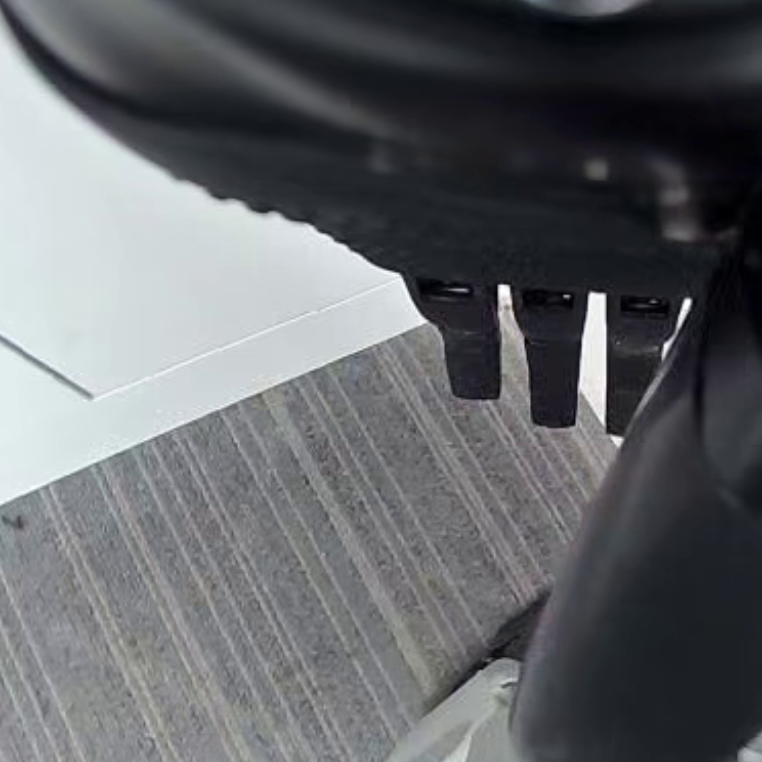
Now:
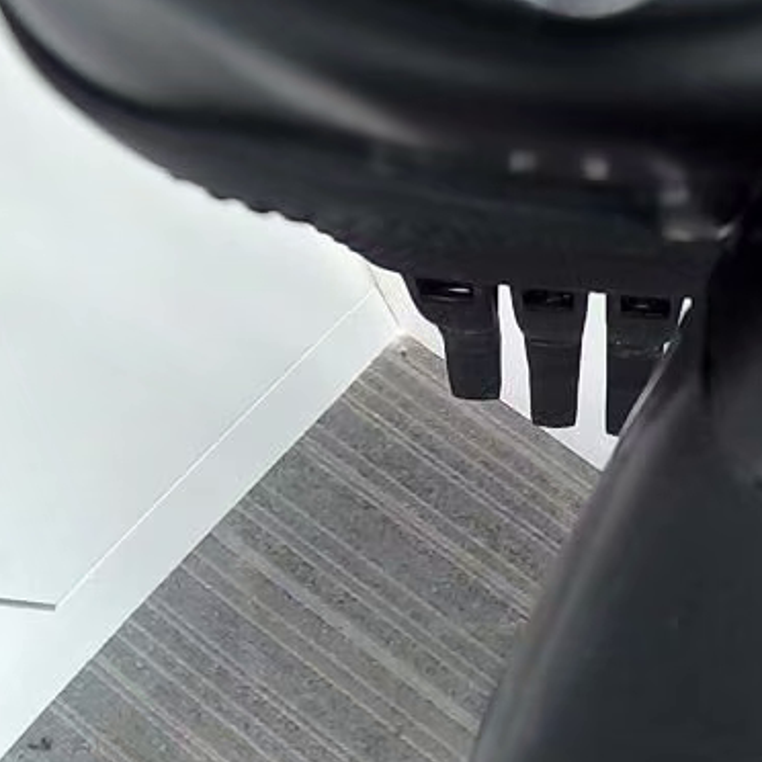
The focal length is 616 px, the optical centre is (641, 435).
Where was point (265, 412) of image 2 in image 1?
[363, 302]
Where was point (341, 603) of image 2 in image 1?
[351, 508]
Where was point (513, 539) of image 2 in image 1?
[534, 517]
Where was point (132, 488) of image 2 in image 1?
[219, 319]
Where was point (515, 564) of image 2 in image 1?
[526, 541]
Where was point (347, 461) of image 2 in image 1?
[412, 379]
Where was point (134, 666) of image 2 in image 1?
[134, 486]
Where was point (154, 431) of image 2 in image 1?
[266, 276]
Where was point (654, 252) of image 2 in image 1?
on the gripper
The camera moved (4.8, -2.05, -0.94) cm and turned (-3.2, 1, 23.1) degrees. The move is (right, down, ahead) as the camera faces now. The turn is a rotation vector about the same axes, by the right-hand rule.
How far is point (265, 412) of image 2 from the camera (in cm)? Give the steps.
In image 1: (363, 302)
Lens distortion: small
With the camera's turn undone = (363, 302) rotated by (3.2, -1, -23.1) degrees = (310, 390)
Shift in x = 310 - 265 = 45 px
Pixels from centre = 310 - 641 = -331 px
Depth = (focal length * move right - pixels from centre * move ahead) / shift = (616 * 4.8 - (-331) * (-0.94)) / 45 = (2956.8 - 311.14) / 45 = 2645.66 / 45 = 58.8 cm
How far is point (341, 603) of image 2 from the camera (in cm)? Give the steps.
In image 1: (351, 508)
Lens distortion: small
With the camera's turn undone = (351, 508) rotated by (3.2, -1, -23.1) degrees = (386, 584)
Shift in x = 386 - 341 = 45 px
Pixels from centre = 386 - 641 = -255 px
Depth = (focal length * move right - pixels from centre * move ahead) / shift = (616 * 4.8 - (-255) * (-0.94)) / 45 = (2956.8 - 239.7) / 45 = 2717.1 / 45 = 60.4 cm
